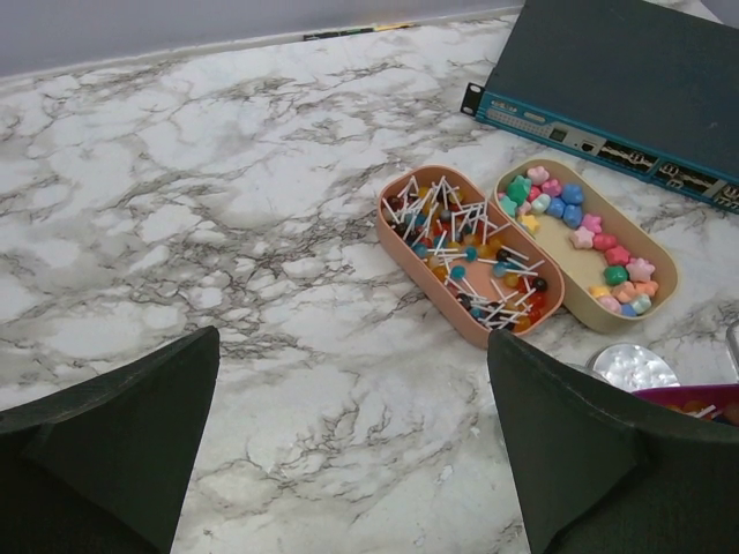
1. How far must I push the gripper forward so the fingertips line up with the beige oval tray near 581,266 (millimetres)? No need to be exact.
about 224 millimeters
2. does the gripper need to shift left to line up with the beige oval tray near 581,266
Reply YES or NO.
NO
